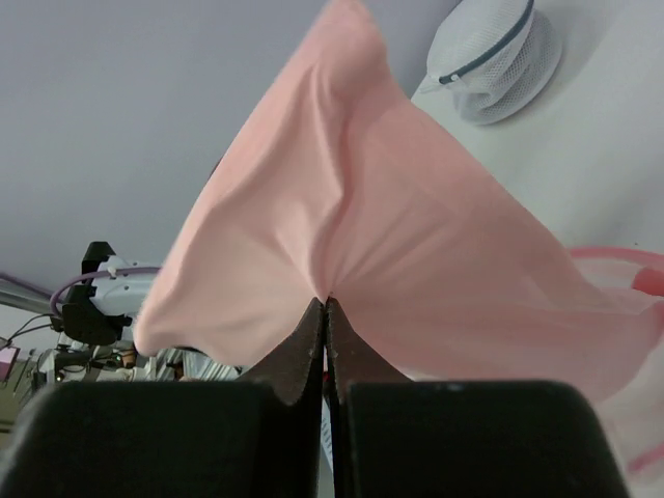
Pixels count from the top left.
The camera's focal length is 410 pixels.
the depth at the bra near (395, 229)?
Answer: about 157 millimeters
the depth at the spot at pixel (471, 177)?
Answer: about 162 millimeters
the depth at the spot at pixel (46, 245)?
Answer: about 783 millimeters
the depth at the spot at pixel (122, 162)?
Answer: about 756 millimeters
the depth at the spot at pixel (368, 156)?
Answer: about 161 millimeters
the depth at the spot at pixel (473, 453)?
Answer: about 31 millimeters
